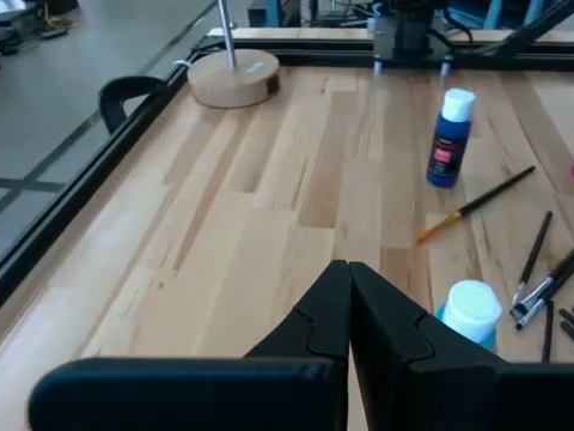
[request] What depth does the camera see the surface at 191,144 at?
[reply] 50.6 cm
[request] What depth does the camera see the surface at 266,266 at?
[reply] 34.9 cm
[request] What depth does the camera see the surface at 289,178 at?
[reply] 43.8 cm
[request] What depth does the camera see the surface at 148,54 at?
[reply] 308.3 cm
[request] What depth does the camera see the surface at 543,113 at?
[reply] 49.3 cm
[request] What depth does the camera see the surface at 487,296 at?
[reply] 19.4 cm
